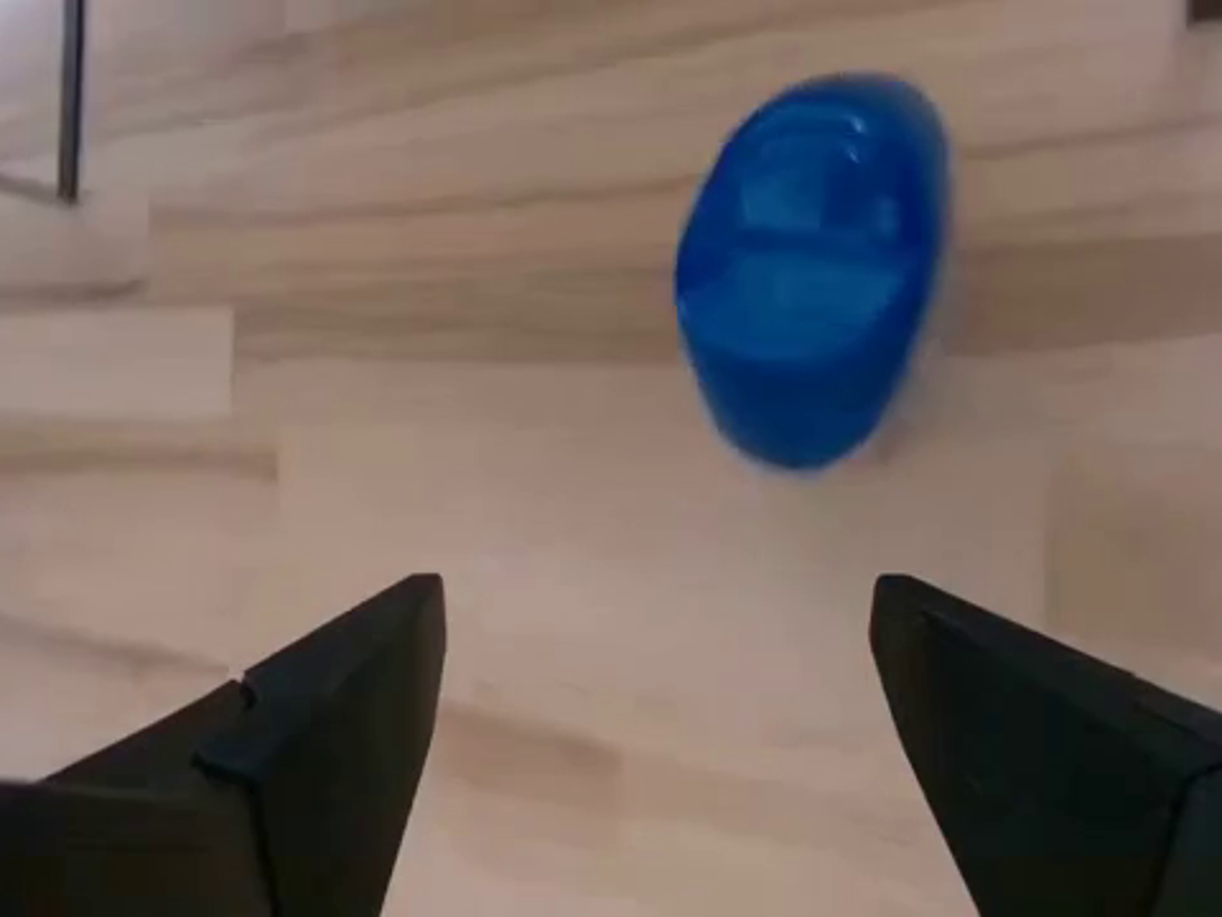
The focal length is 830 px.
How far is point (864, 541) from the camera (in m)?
0.21
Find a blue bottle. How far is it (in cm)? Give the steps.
Pixel: (808, 266)
Edge pixels: (758, 460), (855, 75)
Size in pixels = sqrt((855 - 758)^2 + (460 - 75)^2) = 397 px
Real size ≈ 6.5 cm
Distance = focal length * real size / size in pixels = 830 * 6.5 / 397 = 13.6 cm
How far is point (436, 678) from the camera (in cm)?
10.1
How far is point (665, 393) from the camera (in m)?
0.23
